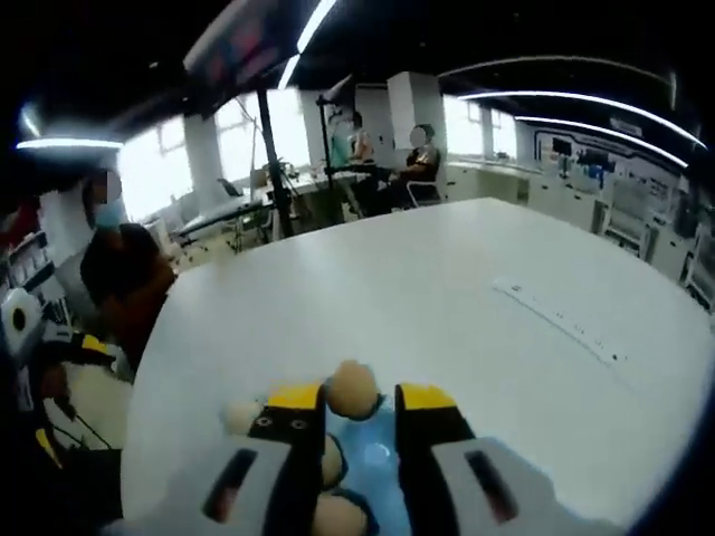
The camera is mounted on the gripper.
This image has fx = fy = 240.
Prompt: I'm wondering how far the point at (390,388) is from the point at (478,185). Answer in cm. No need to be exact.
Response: About 307 cm apart.

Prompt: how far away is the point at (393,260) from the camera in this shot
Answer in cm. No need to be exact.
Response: 44 cm or so.

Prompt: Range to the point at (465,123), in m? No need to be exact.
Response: The point at (465,123) sits about 4.41 m away.

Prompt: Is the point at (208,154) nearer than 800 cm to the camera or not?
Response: Yep.

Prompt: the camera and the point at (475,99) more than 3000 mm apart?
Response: Yep.

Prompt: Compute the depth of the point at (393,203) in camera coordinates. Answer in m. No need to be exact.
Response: Roughly 2.15 m.

